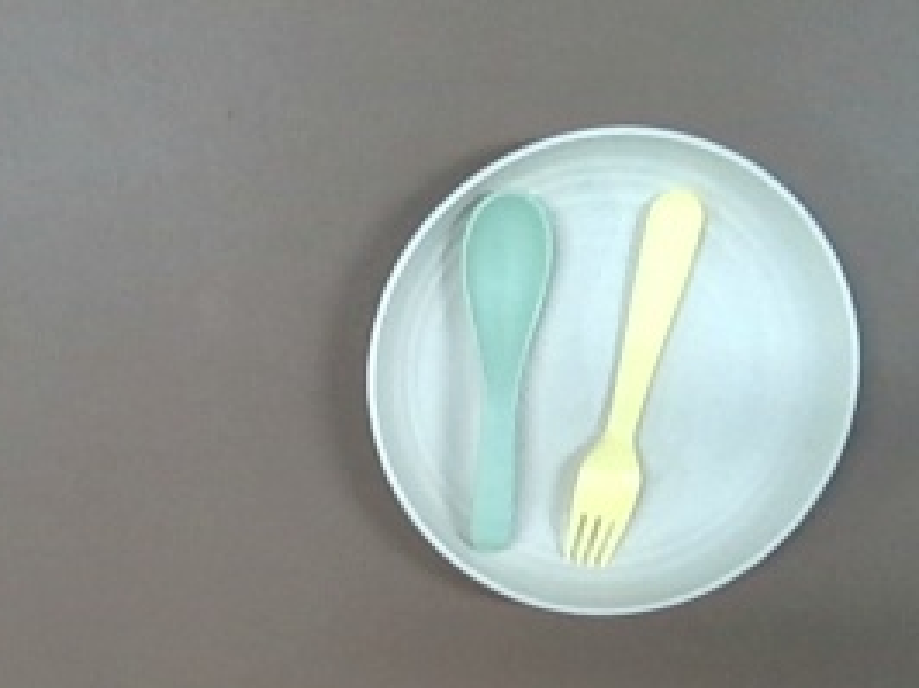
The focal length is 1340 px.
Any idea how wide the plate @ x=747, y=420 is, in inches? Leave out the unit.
8.1
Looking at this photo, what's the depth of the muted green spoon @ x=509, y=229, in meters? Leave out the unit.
0.546
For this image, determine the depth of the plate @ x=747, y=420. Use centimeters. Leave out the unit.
56.9
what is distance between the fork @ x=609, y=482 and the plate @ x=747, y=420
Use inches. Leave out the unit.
2.5
